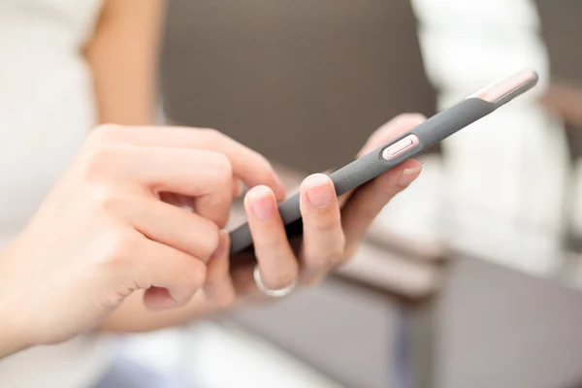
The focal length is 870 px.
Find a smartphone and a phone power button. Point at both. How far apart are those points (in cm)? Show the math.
Smartphone: pixel (402, 148), depth ≈ 32.4 cm
Phone power button: pixel (401, 147), depth ≈ 32.4 cm
Difference across the image ≈ 0.1 cm
Depth difference = 32.4 - 32.4 = 0.0 cm
Total distance = √(difference across the image² + depth difference²) = √(0.1² + 0.0²) = 0.1 cm
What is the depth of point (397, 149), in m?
0.325
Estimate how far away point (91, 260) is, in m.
0.337
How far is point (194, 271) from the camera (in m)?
0.359
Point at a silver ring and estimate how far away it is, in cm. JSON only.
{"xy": [269, 290], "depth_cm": 40.1}
